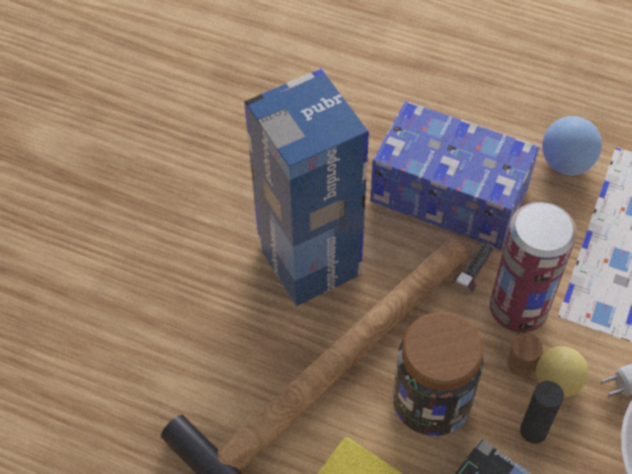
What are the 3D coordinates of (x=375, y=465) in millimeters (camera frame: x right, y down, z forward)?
(48, 182, 822)

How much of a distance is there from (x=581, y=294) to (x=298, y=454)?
299 millimetres

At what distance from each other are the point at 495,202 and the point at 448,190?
43mm

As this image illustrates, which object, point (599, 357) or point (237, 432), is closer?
point (237, 432)

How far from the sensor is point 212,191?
1012mm

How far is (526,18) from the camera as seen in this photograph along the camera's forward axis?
3.732ft

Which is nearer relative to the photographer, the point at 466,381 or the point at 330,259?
the point at 466,381

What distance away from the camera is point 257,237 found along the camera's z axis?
0.981 metres

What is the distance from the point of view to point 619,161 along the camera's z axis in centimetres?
102.7

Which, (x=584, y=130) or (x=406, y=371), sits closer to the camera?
(x=406, y=371)

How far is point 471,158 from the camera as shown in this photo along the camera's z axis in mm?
948

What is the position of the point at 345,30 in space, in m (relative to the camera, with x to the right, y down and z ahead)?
(0.032, -0.227, 1.130)

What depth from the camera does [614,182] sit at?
1.013m

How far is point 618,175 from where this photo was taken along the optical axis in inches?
40.07

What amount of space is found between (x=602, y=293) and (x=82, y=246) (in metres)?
0.487

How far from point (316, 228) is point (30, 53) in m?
0.449

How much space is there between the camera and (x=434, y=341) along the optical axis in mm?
803
